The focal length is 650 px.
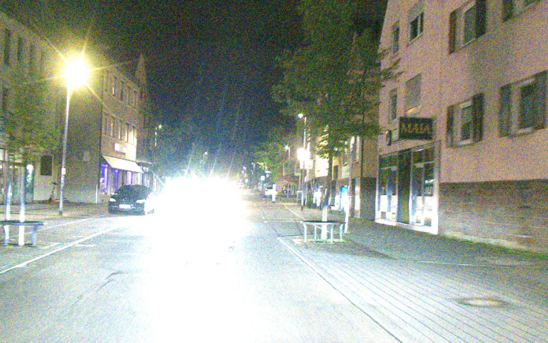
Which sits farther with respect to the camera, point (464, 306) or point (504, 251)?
point (504, 251)

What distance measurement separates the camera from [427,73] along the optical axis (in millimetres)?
23827

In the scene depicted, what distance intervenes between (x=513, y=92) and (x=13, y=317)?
1349cm

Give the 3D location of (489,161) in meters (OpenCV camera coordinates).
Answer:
(5.89, -0.25, 18.14)

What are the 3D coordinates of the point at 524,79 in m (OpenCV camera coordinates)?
(6.13, -2.15, 16.32)

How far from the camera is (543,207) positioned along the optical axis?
1496 centimetres

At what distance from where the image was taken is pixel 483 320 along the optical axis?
306 inches

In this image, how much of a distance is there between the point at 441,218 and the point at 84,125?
2863 cm

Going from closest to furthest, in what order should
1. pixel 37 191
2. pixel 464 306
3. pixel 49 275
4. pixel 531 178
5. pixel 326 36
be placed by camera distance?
pixel 464 306, pixel 49 275, pixel 531 178, pixel 326 36, pixel 37 191

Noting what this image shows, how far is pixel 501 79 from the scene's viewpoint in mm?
17670

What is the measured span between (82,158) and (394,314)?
37532 millimetres

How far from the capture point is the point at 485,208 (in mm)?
18135

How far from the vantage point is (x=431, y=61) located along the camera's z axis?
2335 cm

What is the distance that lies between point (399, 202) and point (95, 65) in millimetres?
24876

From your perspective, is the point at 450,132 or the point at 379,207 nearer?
the point at 450,132

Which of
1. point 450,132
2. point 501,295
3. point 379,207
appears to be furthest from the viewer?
point 379,207

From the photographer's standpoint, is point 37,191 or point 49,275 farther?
point 37,191

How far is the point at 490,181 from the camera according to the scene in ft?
59.1

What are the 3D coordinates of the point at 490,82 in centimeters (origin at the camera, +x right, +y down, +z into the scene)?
(597, -234, 1838)

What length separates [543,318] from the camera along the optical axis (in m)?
7.90

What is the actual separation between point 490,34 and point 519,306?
11538 mm

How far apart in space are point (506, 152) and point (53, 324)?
13190 mm

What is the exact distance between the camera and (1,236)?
17.6 meters
